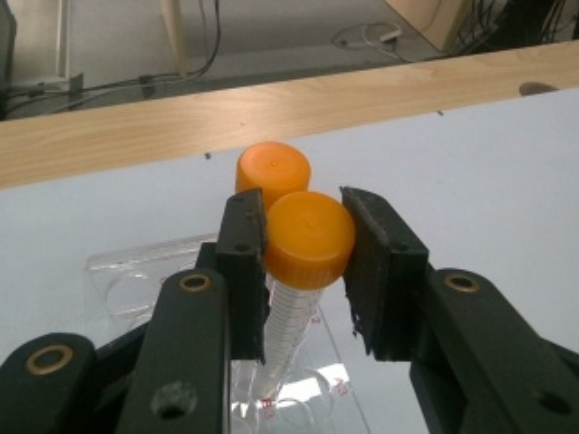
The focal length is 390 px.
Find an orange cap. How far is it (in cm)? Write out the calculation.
Position in the image: (274, 167)
Opposite edges: (255, 144), (282, 196)
Size in pixels = √((282 − 255)² + (196 − 144)²) = 59 px
Real size ≈ 1.5 cm
Distance = focal length × real size / size in pixels = 390 × 1.5 / 59 = 9.9 cm
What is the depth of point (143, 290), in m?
0.140
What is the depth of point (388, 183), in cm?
27.5
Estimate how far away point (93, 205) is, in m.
0.250
